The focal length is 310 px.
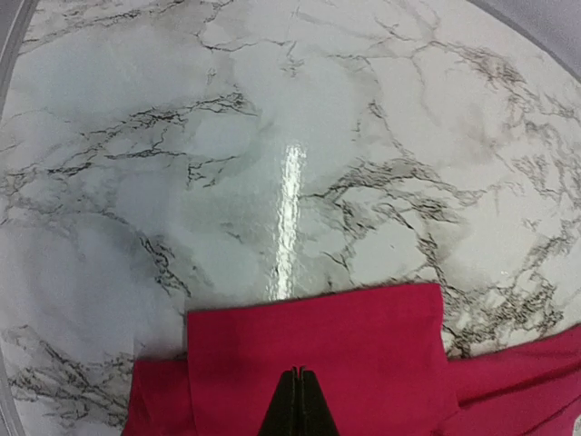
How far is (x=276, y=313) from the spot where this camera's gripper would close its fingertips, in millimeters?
79

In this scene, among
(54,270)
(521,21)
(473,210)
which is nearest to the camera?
(54,270)

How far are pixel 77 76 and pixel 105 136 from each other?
48mm

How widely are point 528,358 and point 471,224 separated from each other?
16.3 cm

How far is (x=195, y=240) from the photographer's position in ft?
0.535

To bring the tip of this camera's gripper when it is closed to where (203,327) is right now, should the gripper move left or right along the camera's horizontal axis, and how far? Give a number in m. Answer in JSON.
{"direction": "left", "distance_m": 0.053}

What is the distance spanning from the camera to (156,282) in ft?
0.519

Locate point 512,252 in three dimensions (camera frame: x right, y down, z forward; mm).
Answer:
(194, 25, 227)

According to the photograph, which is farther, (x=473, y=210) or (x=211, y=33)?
(x=473, y=210)

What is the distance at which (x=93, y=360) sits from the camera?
0.148 metres

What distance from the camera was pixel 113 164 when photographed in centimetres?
14.9

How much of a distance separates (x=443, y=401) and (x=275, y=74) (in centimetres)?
25.7

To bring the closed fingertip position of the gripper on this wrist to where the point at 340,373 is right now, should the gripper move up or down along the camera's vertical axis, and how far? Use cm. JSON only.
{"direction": "down", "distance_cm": 4.1}

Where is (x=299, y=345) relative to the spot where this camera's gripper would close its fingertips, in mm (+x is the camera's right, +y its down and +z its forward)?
(1, 18, 78)

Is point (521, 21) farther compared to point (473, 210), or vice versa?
point (521, 21)

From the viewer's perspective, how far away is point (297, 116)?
0.174 m

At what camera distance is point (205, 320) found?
161 mm

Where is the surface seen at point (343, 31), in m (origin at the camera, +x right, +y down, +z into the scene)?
(0.032, -0.132, 0.180)

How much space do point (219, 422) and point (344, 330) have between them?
0.095 m

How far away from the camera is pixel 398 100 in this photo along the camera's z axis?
0.191 m

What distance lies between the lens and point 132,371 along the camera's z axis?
0.154m

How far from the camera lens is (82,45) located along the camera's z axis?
0.453 feet

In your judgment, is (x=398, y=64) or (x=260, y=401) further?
(x=398, y=64)

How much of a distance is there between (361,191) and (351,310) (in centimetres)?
7.4

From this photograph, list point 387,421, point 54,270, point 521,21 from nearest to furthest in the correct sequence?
point 54,270
point 387,421
point 521,21

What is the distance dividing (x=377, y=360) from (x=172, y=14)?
260 millimetres

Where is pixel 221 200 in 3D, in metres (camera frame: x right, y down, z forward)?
(-0.042, -0.013, 0.166)
